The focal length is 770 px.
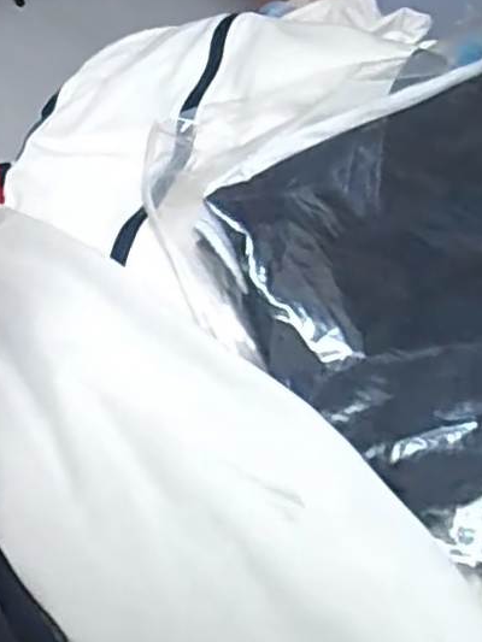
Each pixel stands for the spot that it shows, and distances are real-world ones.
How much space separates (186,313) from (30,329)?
0.374 ft

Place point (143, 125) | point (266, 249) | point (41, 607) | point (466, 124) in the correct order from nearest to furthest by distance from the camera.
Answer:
1. point (41, 607)
2. point (266, 249)
3. point (466, 124)
4. point (143, 125)

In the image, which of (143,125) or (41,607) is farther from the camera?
(143,125)

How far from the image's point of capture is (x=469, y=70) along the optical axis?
0.556 metres

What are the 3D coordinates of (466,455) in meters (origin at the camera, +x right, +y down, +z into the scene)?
(0.119, 0.068, 0.472)

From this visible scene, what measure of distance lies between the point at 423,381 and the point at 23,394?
0.798 ft

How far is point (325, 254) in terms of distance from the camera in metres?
0.491

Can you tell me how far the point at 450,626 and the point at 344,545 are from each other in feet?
0.192

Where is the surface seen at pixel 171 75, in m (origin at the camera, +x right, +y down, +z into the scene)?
(-0.058, -0.214, 0.651)

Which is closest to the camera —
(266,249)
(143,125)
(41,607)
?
(41,607)

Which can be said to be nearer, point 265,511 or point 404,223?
point 265,511

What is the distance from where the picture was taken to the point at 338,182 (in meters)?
0.513

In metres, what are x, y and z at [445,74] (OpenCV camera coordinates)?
(0.143, -0.175, 0.549)

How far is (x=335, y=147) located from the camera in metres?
0.518

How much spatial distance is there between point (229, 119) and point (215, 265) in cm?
10.1

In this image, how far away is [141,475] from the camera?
45.9 cm

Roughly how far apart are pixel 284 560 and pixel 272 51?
36.2 centimetres

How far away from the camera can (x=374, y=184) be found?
1.708 feet

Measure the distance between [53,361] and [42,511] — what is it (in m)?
0.096

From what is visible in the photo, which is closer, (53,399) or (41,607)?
(41,607)

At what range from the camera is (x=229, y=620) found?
0.439m

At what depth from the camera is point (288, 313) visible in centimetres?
46.8

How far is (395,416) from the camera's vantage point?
18.45 inches
